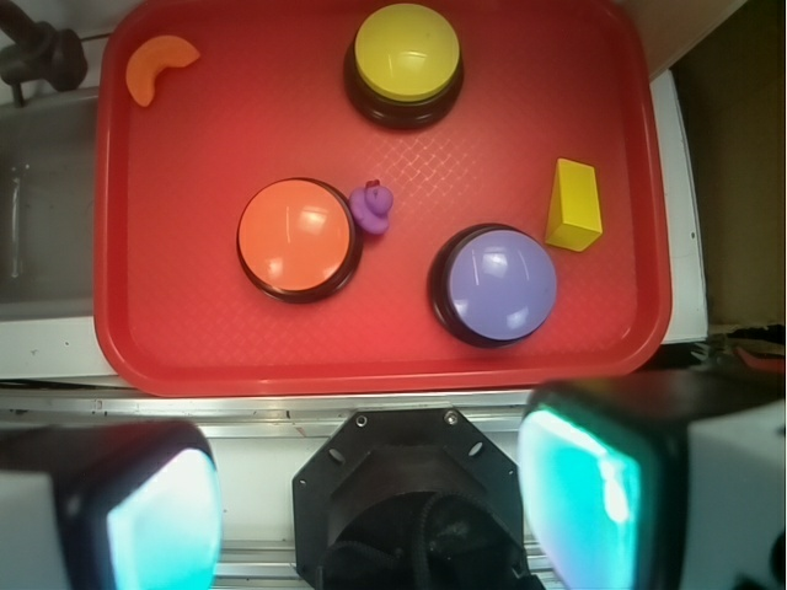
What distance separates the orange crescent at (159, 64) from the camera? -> Approximately 28 cm
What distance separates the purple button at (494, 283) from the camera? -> Approximately 26 cm
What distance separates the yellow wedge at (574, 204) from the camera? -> Approximately 28 cm
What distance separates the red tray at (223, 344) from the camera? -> Approximately 28 cm
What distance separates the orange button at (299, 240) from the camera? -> Approximately 26 cm
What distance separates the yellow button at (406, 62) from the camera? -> Approximately 26 cm
